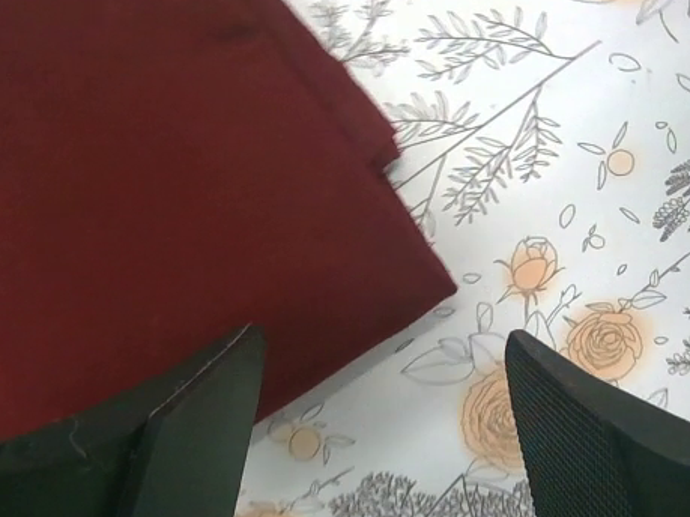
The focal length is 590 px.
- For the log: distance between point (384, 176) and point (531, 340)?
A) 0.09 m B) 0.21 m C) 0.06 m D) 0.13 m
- A)
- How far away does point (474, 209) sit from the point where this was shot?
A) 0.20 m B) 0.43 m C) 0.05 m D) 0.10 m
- A)
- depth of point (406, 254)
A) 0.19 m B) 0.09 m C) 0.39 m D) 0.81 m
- A)
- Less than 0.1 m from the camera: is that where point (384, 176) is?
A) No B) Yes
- A)
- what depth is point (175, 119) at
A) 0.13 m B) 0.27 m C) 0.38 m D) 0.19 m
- D)
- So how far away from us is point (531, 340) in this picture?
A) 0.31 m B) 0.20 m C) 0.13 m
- C)
